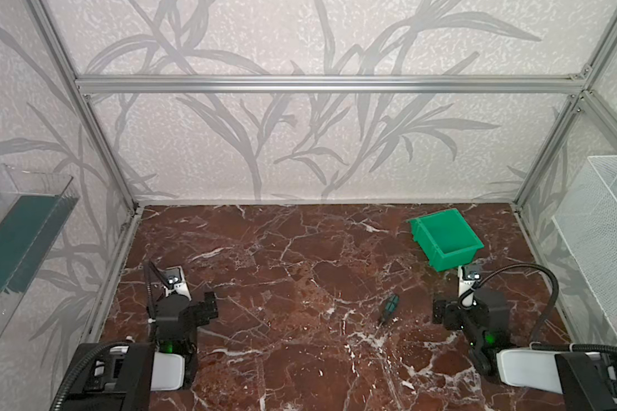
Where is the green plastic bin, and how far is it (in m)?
(445, 238), 1.052 m
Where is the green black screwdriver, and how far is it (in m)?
(393, 303), 0.997 m
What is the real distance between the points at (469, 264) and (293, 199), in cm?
54.4
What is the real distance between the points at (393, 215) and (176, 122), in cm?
65.8
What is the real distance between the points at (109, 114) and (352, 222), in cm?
70.3
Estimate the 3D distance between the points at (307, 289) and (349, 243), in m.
0.19
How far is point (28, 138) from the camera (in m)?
0.84
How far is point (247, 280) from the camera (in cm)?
106.6
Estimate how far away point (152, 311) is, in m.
0.86
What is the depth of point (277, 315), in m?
1.00
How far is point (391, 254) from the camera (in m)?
1.12
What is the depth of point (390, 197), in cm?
127.6
